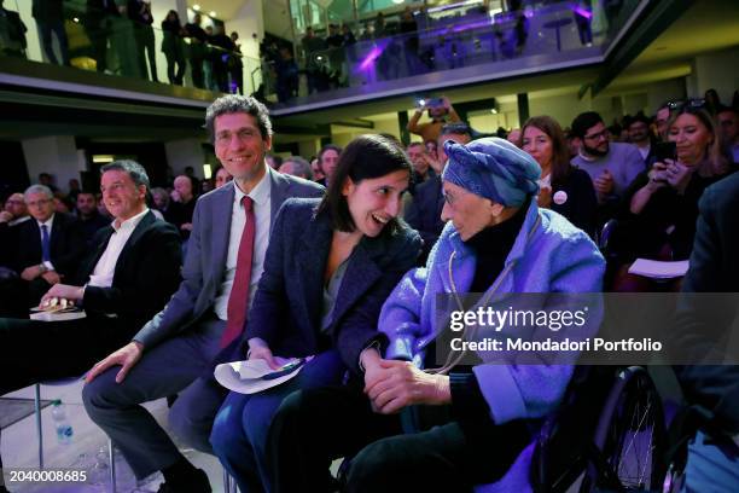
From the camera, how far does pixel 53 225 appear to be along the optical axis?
14.5 ft

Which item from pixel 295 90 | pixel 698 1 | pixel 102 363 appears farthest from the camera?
pixel 295 90

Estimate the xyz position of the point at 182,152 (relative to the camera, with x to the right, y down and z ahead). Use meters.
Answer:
(-4.96, -2.49, 14.91)

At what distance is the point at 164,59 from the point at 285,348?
35.4 ft

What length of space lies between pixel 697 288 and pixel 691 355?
0.15 meters

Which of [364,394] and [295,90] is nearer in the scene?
[364,394]

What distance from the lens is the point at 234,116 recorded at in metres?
2.18

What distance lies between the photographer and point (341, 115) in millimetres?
16812

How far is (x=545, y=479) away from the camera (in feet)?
3.66

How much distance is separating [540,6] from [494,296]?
11941 millimetres

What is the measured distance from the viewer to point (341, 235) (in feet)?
6.06

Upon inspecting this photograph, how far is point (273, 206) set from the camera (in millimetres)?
2219

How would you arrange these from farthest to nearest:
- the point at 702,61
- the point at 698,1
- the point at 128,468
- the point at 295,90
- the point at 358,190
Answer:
the point at 295,90
the point at 702,61
the point at 698,1
the point at 128,468
the point at 358,190

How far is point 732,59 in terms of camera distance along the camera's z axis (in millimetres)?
10914

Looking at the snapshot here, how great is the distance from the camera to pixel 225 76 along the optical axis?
1319 cm

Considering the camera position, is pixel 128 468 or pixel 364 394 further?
pixel 128 468

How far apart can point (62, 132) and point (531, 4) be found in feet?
32.7

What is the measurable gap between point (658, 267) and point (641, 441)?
78cm

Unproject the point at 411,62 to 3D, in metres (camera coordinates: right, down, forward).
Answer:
(1.00, -4.43, 13.52)

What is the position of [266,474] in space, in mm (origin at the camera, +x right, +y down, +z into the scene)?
(-277, 610, 1505)

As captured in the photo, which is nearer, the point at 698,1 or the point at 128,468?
the point at 128,468

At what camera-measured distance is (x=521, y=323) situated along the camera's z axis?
4.45ft

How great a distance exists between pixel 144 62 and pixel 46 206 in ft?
23.3
